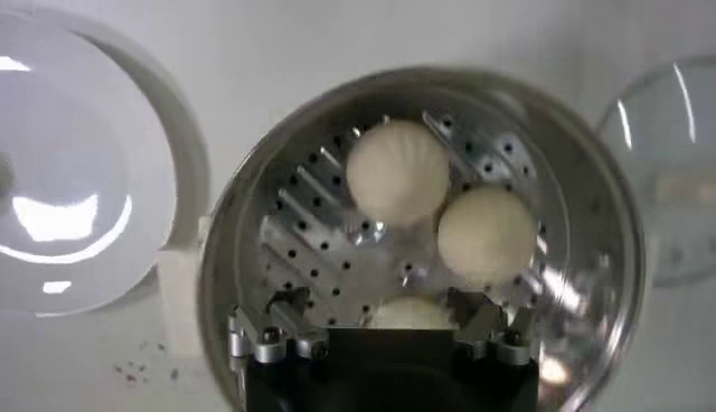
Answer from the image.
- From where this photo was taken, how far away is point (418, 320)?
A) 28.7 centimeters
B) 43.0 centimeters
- A
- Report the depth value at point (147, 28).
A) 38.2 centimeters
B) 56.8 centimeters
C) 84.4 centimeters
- A
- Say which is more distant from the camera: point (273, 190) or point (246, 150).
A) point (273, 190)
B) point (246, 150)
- B
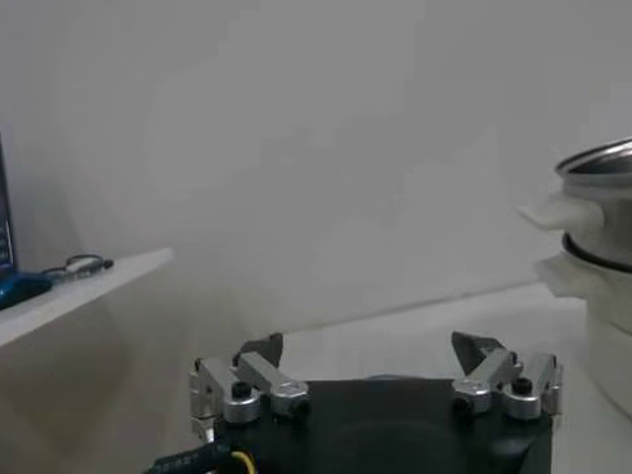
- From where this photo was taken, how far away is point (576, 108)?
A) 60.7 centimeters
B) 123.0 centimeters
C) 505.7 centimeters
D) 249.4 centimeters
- A
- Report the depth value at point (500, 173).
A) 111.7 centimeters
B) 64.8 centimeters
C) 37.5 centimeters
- B
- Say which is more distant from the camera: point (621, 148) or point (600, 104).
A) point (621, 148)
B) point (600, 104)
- B
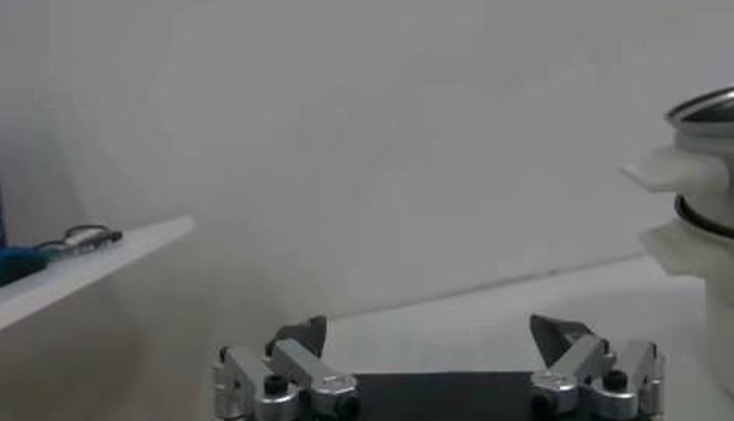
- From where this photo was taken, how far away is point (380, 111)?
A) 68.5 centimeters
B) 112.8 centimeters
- A
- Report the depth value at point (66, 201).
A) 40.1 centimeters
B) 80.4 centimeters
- B
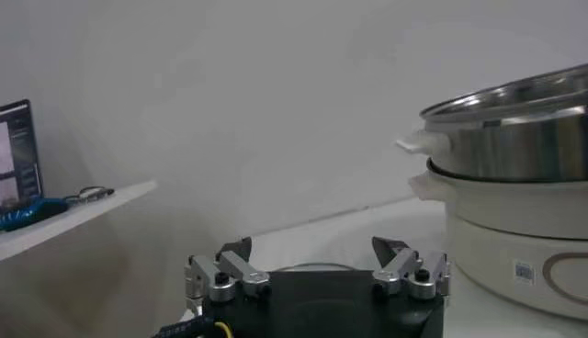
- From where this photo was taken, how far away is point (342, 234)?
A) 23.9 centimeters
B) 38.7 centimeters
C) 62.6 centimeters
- C
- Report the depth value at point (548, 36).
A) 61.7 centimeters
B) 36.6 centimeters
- A
